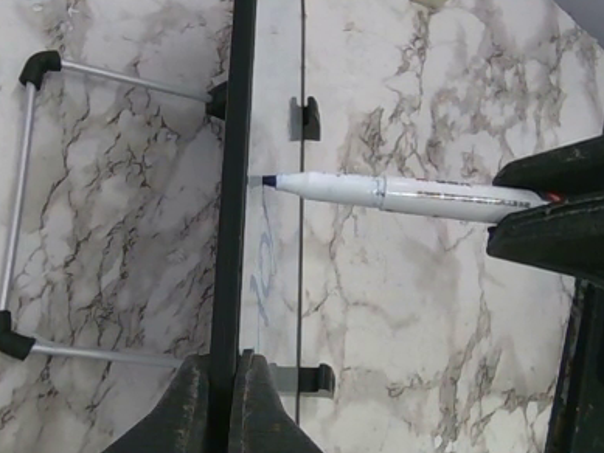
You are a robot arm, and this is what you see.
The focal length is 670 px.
Point 3,379 nearer to the lens than point 575,34?
1. No 2. Yes
2.
From where the camera is, is point 238,64 the more distant one compared to point 455,176?
1. No 2. Yes
1.
Which one's nearer, point 342,10 or point 123,397?
1. point 342,10 2. point 123,397
2.
How far apart, point to point, are point 455,176 and point 342,10?
1. 31 centimeters 2. 15 centimeters 3. 7 centimeters 4. 66 centimeters
2.
distance from camera to point 142,36?
1. 22 centimeters 2. 40 centimeters
2.
how far is point 575,34 from point 123,397 in real life
1. 59 centimeters 2. 29 centimeters 3. 7 centimeters 4. 14 centimeters
1.
